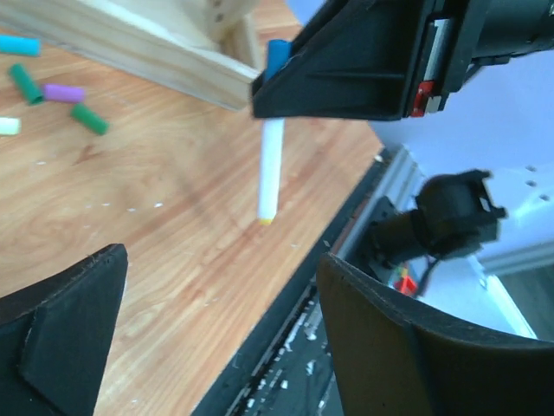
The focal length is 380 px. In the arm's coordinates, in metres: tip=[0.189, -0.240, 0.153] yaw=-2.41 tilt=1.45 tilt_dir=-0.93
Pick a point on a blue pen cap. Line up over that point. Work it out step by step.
Blue pen cap: pixel (12, 45)
Where the gripper would land: (98, 328)
Offset right in the image ≈ -0.112 m
Offset up in the image ≈ 0.190 m
Image right, in the arm's axes = (cos(yaw), sin(yaw)) = (cos(-2.41), sin(-2.41)) = (-0.744, -0.668)
Image up, in the arm's axes = (-sin(yaw), cos(yaw)) = (0.668, -0.744)
Move = offset right × image right + offset up × image up = -0.112 × (-0.744, -0.668) + 0.190 × (0.668, -0.744) = (0.210, -0.067) m
Goal = tip + move = (0.189, -0.240) + (0.210, -0.067) = (0.399, -0.307) m
Length of the move = √(0.210² + (-0.067)²) = 0.220 m
Lined up already (within 0.02 m)? 0.220 ≥ 0.02, so no
